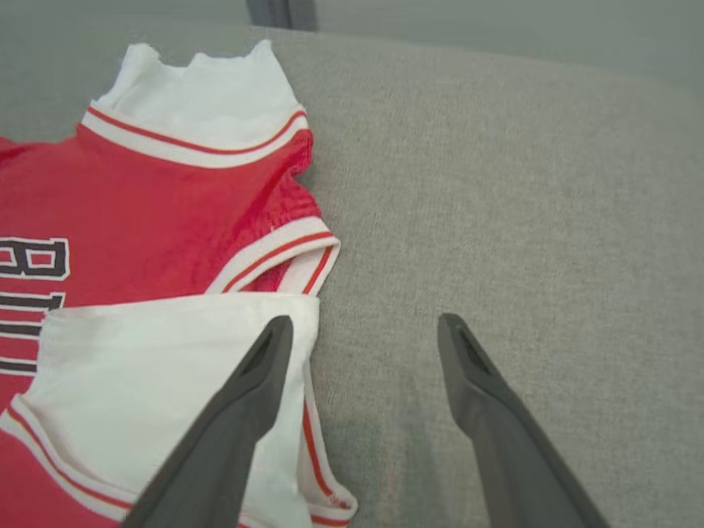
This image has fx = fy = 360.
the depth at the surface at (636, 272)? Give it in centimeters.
20.3
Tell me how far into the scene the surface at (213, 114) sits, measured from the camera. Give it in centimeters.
24.6
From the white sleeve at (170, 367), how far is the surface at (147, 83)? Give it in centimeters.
20.2
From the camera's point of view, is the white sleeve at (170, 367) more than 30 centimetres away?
No
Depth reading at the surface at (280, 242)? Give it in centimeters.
19.0
